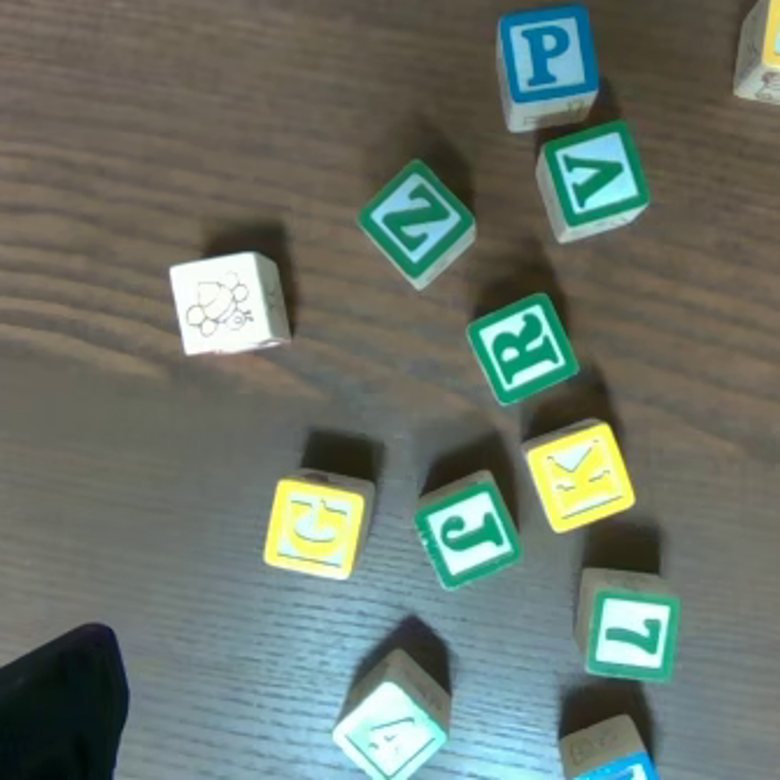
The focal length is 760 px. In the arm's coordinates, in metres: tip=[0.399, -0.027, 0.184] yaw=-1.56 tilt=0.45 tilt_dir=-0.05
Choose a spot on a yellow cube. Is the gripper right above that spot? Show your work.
Yellow cube: at (573, 457)
Where the gripper would land: (464, 500)
Offset right in the picture ≈ 0.037 m
Offset up in the picture ≈ 0.015 m
Picture right, in the arm's axes = (cos(yaw), sin(yaw)) = (cos(-1.56), sin(-1.56)) = (0.011, -1.000)
Picture up, in the arm's axes = (-sin(yaw), cos(yaw)) = (1.000, 0.011)
Move = offset right × picture right + offset up × picture up = 0.037 × (0.011, -1.000) + 0.015 × (1.000, 0.011) = (0.015, -0.037) m
New position = tip + move = (0.399, -0.027) + (0.015, -0.037) = (0.414, -0.064) m
Length of the move = √(0.015² + (-0.037)²) = 0.040 m
Lined up (within 0.02 m)? 0.040 ≥ 0.02, so no
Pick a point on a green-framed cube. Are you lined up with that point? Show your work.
Green-framed cube: at (417, 224)
Where the gripper would land: (464, 500)
Offset right in the picture ≈ -0.016 m
Offset up in the picture ≈ 0.092 m
Picture right, in the arm's axes = (cos(yaw), sin(yaw)) = (cos(-1.56), sin(-1.56)) = (0.011, -1.000)
Picture up, in the arm's axes = (-sin(yaw), cos(yaw)) = (1.000, 0.011)
Move = offset right × picture right + offset up × picture up = -0.016 × (0.011, -1.000) + 0.092 × (1.000, 0.011) = (0.092, 0.017) m
New position = tip + move = (0.399, -0.027) + (0.092, 0.017) = (0.491, -0.010) m
Length of the move = √(0.092² + 0.017²) = 0.094 m
Lined up (within 0.02 m)? 0.094 ≥ 0.02, so no
